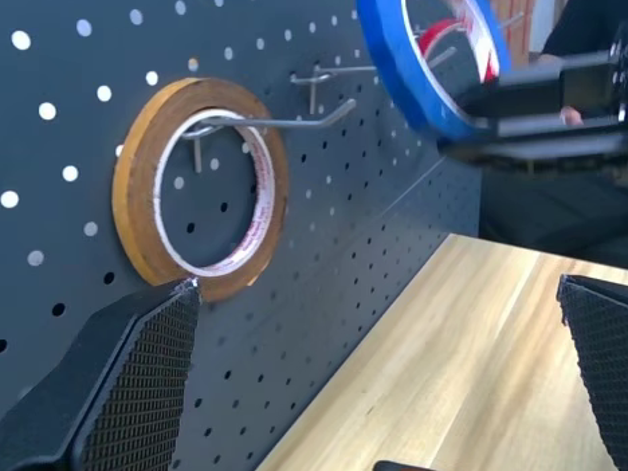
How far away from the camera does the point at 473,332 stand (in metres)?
0.434

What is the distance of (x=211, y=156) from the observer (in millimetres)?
254

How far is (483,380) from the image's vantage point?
0.387 meters

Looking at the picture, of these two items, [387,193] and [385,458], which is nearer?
[385,458]

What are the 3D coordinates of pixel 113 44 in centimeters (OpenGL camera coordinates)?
(-7.4, 7.1, -20.0)

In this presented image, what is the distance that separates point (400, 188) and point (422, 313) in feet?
0.366

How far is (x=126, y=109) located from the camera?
0.210 m

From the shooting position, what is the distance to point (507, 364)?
399 mm

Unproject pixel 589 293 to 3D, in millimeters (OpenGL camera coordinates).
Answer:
(50, -11, -93)

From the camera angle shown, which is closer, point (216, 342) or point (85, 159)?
point (85, 159)

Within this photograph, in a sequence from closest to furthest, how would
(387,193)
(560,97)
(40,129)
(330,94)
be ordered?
(40,129), (560,97), (330,94), (387,193)

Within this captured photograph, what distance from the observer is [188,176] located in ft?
0.803

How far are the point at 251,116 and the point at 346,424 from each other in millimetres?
226

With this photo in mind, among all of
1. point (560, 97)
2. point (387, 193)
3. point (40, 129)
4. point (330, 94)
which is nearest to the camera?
point (40, 129)

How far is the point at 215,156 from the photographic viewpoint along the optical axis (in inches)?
10.10

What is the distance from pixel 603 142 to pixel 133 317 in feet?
0.721

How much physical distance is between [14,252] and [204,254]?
9.0cm

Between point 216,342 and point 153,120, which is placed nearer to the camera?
point 153,120

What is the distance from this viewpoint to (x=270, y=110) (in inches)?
11.13

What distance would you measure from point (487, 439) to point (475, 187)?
33.8cm

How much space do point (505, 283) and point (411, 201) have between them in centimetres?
11.9

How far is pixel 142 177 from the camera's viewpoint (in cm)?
21.3

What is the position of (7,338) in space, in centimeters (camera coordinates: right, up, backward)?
(-10.8, -3.7, -19.0)
